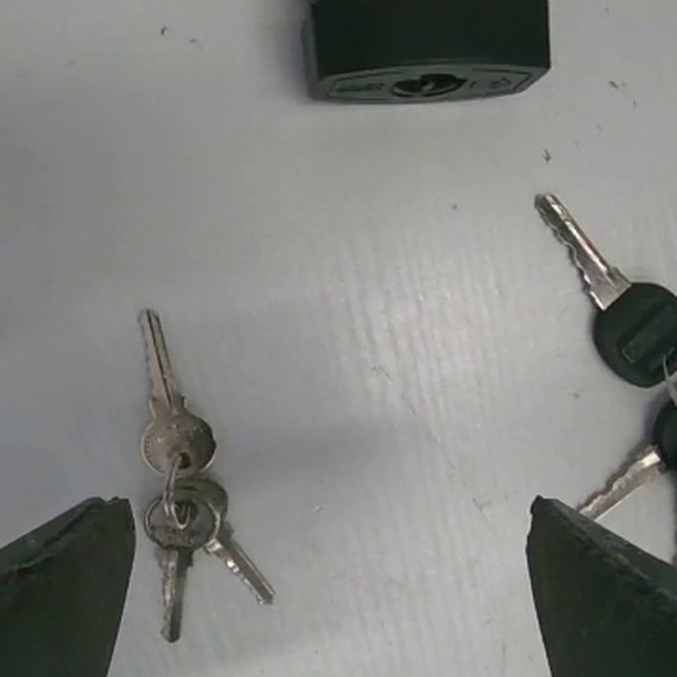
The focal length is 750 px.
(1) With pixel rows counted downward from the top edge, which has the larger row number, the black padlock or the key @ column 643, row 334?
1. the key 2. the black padlock
Solution: 1
(2) Were the wrist camera rolled upside down about its lens axis, would the key @ column 643, row 334 show up to the right or left of the black padlock?
1. right 2. left
Solution: 2
(3) Listing them right to left as the camera sees them, which should I name first, the black padlock or the key @ column 643, row 334?
1. the black padlock 2. the key
Solution: 2
